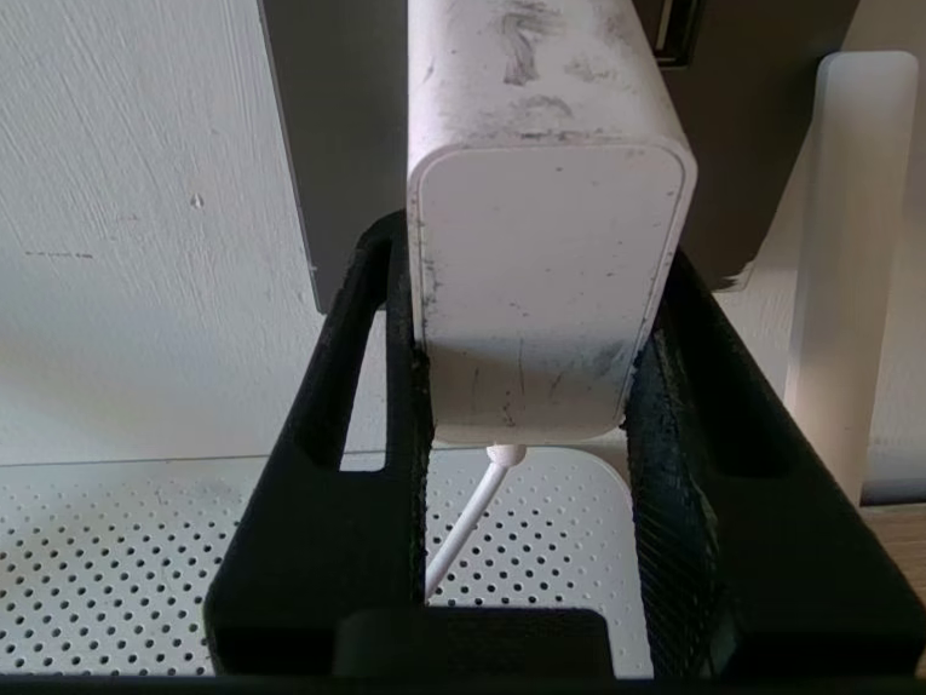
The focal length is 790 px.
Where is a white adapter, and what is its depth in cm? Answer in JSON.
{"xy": [552, 164], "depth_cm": 8.3}
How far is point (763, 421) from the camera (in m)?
0.086
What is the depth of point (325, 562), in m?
0.072
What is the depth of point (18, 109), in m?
0.139
